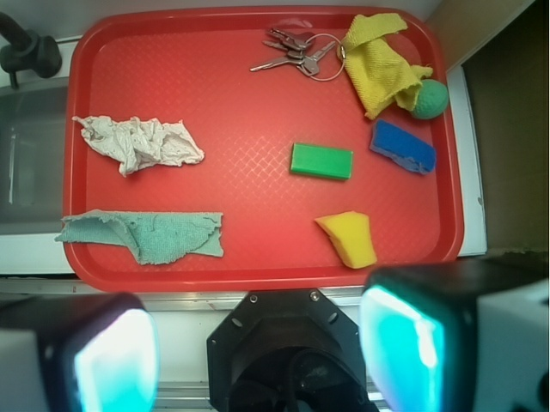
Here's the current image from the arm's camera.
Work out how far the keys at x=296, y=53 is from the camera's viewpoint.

30.2 centimeters, roughly.

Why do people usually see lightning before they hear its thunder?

Light travels through air much faster than sound does.

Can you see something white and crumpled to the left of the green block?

Yes, I can.

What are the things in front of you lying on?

They are lying on a red plastic tray.

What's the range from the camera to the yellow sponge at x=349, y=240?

The yellow sponge at x=349, y=240 sits about 26.5 centimeters away.

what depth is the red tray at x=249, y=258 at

About 28.8 centimeters from the camera.

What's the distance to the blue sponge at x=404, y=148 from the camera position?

It's roughly 27.8 centimeters from the lens.

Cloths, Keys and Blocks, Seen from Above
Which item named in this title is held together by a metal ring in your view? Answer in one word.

Keys

